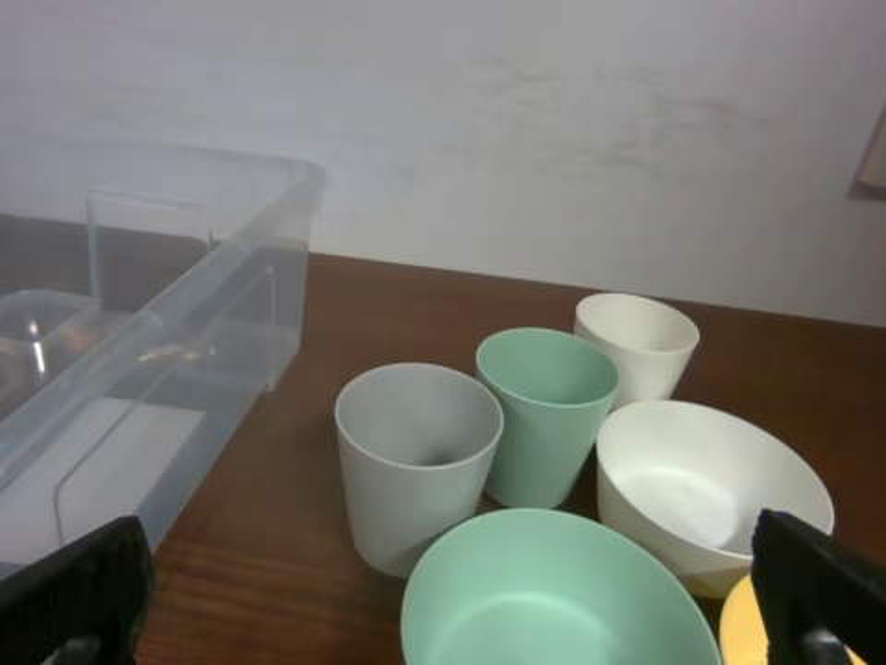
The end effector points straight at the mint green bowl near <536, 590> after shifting 1.8 inches to the right and 6.1 inches down.
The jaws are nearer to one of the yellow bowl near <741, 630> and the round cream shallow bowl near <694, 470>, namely the yellow bowl.
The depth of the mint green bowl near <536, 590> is 10.9 inches.
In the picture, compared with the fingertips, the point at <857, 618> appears lower.
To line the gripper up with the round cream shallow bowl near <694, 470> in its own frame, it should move 6.2 inches to the right and 6.3 inches down.
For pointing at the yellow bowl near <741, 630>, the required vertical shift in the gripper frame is down.
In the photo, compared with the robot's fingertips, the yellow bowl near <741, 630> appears lower.
